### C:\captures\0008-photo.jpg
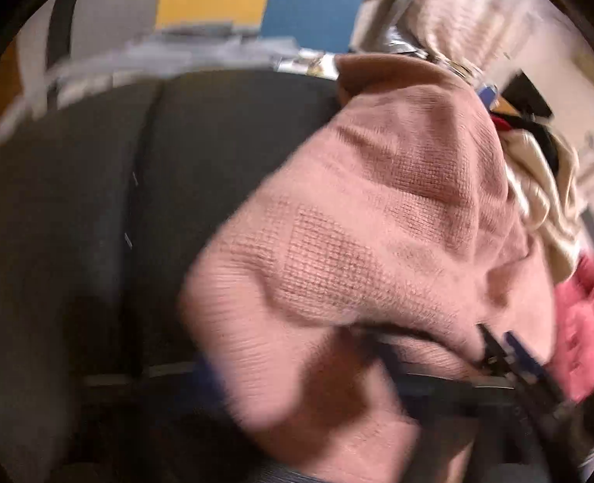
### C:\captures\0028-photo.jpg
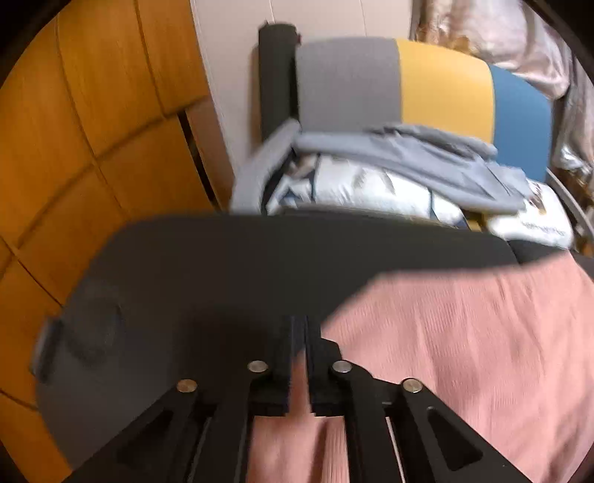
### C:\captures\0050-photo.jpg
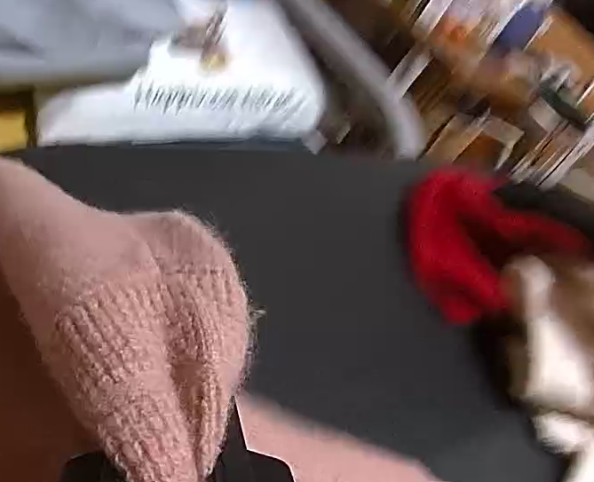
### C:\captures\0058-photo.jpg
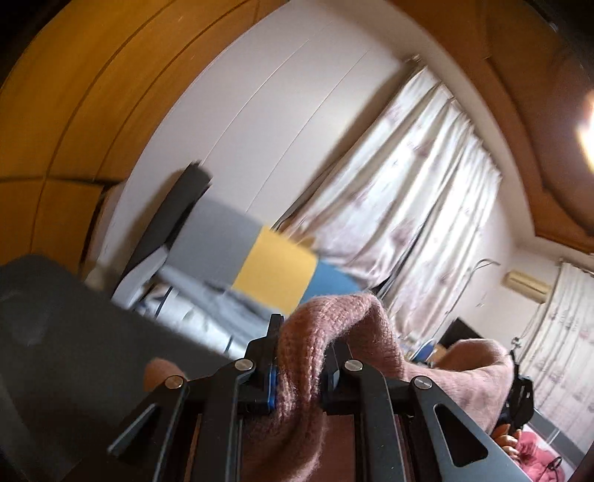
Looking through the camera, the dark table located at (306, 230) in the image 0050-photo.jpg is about 51.7 centimetres away.
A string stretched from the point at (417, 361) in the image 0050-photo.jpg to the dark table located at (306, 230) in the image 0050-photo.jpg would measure 16.0 centimetres.
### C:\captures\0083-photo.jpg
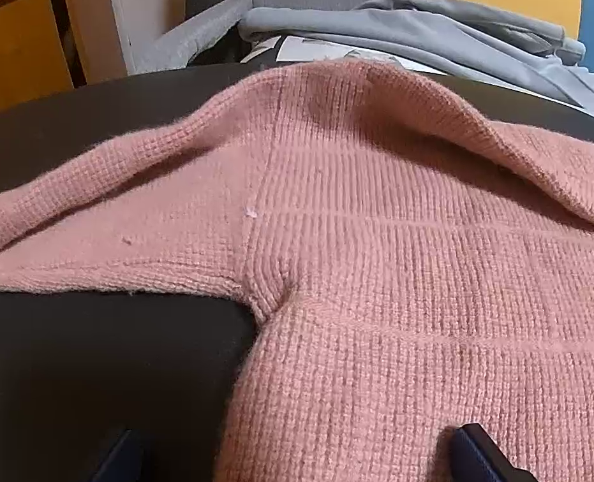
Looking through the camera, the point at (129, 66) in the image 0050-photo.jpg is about 66.2 centimetres away.
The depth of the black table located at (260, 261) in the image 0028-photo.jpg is 31.6 centimetres.
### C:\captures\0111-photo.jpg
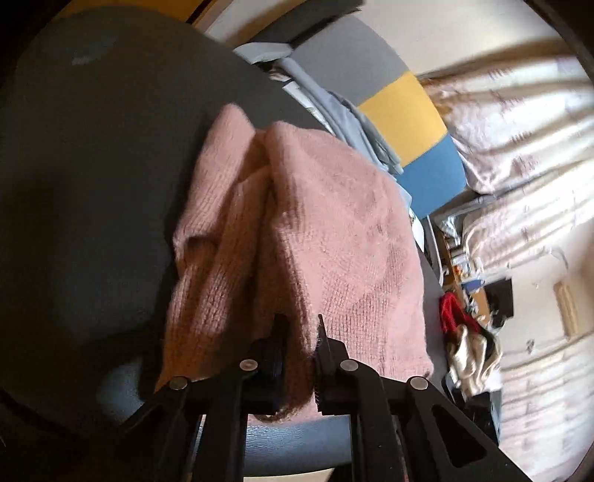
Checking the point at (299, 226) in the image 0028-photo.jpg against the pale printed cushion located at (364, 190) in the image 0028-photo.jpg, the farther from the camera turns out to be the pale printed cushion located at (364, 190) in the image 0028-photo.jpg.
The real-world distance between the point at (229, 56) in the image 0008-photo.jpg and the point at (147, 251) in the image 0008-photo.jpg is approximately 68.3 centimetres.
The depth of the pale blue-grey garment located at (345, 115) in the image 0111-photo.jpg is 71.1 centimetres.
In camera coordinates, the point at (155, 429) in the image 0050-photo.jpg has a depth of 9.3 centimetres.
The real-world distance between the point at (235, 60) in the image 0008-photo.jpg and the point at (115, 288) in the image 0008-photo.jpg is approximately 67.9 centimetres.
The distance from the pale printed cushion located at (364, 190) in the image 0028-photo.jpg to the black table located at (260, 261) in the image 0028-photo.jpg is 37.9 centimetres.
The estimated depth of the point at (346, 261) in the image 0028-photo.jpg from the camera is 29.3 centimetres.
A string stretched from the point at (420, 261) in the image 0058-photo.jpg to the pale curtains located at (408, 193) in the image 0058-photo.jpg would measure 55.4 centimetres.
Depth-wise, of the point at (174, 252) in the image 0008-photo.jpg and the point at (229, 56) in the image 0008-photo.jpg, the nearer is the point at (174, 252) in the image 0008-photo.jpg.
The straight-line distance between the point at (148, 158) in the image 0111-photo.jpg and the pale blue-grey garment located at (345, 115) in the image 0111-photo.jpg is 78.0 centimetres.
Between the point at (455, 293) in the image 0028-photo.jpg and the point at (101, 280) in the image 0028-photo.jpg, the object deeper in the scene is the point at (101, 280) in the image 0028-photo.jpg.
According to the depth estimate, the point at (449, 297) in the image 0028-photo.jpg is 21.6 centimetres from the camera.
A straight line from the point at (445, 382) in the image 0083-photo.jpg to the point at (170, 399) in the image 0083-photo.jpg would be 9.0 centimetres long.
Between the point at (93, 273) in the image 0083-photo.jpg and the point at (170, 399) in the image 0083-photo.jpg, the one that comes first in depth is the point at (170, 399) in the image 0083-photo.jpg.
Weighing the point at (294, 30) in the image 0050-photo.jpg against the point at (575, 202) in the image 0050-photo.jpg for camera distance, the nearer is the point at (575, 202) in the image 0050-photo.jpg.
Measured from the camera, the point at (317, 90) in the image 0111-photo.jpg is 65.7 centimetres away.
